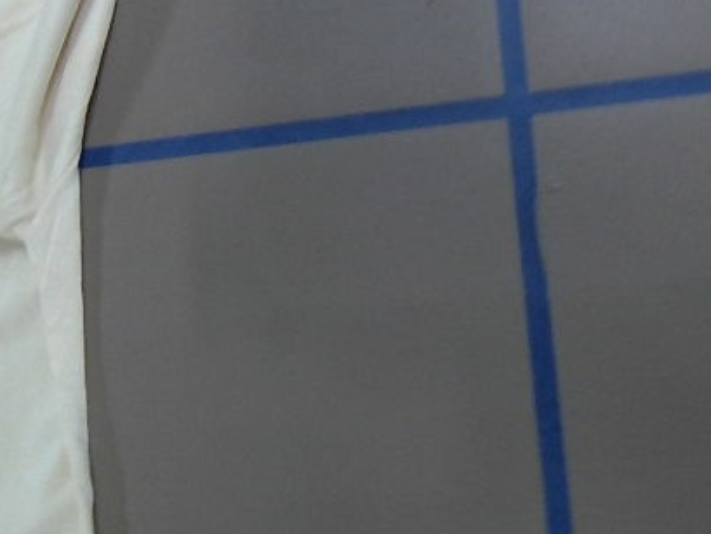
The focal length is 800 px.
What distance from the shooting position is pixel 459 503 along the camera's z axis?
1.038 feet

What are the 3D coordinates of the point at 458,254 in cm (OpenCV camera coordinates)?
(4.2, -0.5, 32.8)

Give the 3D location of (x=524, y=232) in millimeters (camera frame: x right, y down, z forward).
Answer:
(69, -14, 323)

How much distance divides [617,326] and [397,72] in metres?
0.141

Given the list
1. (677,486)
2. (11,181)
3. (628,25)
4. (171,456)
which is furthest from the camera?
(11,181)

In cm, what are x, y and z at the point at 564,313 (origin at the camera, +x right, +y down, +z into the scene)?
(8.3, 1.9, 31.6)

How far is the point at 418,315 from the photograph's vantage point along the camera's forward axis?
0.329 metres

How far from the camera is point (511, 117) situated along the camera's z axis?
33.0 centimetres

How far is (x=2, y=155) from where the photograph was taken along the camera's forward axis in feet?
1.238

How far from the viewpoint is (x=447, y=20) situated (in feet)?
1.121

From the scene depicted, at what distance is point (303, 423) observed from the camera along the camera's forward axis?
0.335 metres

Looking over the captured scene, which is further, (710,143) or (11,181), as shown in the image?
(11,181)

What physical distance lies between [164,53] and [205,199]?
0.074 metres

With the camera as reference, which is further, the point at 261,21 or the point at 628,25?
the point at 261,21

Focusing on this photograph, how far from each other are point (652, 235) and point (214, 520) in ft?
0.696

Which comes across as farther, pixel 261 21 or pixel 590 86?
pixel 261 21

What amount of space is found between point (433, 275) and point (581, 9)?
0.128 m

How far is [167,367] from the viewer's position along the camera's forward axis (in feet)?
1.156

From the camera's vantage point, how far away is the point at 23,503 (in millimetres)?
356

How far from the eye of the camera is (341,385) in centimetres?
33.3

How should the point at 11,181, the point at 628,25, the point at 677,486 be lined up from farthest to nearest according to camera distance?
the point at 11,181 → the point at 628,25 → the point at 677,486

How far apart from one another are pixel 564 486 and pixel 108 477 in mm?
190

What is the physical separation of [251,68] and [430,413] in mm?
171
